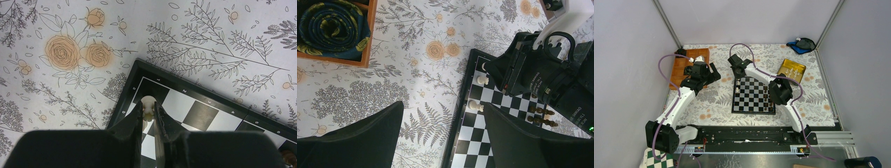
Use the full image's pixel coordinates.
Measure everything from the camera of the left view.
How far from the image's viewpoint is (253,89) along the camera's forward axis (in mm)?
181

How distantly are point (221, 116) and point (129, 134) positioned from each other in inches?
5.63

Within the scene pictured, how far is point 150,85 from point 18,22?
0.516 ft

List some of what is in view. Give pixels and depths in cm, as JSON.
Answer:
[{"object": "cream rook", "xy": [150, 99], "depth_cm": 15.8}, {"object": "board", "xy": [196, 113], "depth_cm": 17.5}]

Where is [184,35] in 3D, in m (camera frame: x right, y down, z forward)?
(0.037, -0.054, 0.163)

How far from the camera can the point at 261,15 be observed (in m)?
0.156

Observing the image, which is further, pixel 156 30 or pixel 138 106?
pixel 156 30

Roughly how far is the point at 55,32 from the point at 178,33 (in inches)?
5.29

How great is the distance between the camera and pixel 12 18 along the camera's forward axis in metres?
0.160

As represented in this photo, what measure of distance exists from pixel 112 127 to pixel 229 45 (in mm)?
153

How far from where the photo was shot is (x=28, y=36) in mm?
166

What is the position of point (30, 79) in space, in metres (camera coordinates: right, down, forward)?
(-0.145, -0.007, 0.182)

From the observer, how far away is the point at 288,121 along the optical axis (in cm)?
19.4

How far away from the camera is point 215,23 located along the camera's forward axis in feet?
0.522

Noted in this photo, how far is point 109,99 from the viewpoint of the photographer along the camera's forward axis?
0.617 feet

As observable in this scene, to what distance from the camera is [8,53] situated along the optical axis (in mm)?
172

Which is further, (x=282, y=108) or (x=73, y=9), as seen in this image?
(x=282, y=108)

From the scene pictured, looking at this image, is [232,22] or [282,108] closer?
[232,22]
